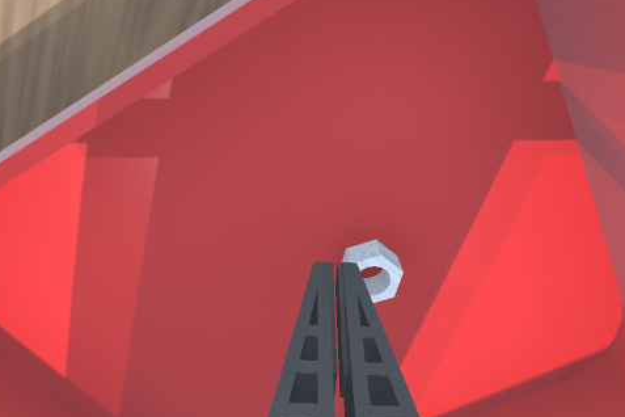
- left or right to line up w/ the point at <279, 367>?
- left
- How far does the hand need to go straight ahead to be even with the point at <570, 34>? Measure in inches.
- 0.8 inches
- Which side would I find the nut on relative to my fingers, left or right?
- right
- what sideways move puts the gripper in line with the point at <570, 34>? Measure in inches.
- right 2.0 inches
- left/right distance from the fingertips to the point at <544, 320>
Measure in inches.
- right 2.9 inches
